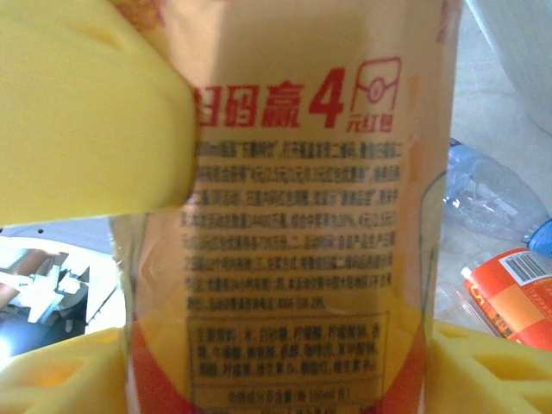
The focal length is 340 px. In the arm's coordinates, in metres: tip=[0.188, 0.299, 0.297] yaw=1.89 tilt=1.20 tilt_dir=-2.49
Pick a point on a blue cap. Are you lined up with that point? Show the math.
Blue cap: at (541, 241)
Spot straight below the gripper: (277, 336)
Offset right in the image ≈ 0.072 m
Offset up in the image ≈ 0.106 m
Image right, in the arm's axes = (cos(yaw), sin(yaw)) = (cos(1.89), sin(1.89)) = (-0.314, 0.949)
Image up, in the arm's axes = (-sin(yaw), cos(yaw)) = (-0.949, -0.314)
Move = offset right × image right + offset up × image up = 0.072 × (-0.314, 0.949) + 0.106 × (-0.949, -0.314) = (-0.123, 0.035) m
New position = tip + move = (0.188, 0.299) + (-0.123, 0.035) = (0.065, 0.334) m
Length of the move = √((-0.123)² + 0.035²) = 0.128 m
Lined up (within 0.02 m)? 0.128 ≥ 0.02, so no
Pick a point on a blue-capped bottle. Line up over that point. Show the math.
Blue-capped bottle: at (487, 198)
Spot straight below the gripper: (277, 336)
Offset right in the image ≈ 0.051 m
Offset up in the image ≈ 0.158 m
Image right, in the arm's axes = (cos(yaw), sin(yaw)) = (cos(1.89), sin(1.89)) = (-0.314, 0.949)
Image up, in the arm's axes = (-sin(yaw), cos(yaw)) = (-0.949, -0.314)
Move = offset right × image right + offset up × image up = 0.051 × (-0.314, 0.949) + 0.158 × (-0.949, -0.314) = (-0.166, -0.001) m
New position = tip + move = (0.188, 0.299) + (-0.166, -0.001) = (0.022, 0.298) m
Length of the move = √((-0.166)² + (-0.001)²) = 0.166 m
Already lined up (within 0.02 m)? 0.166 ≥ 0.02, so no
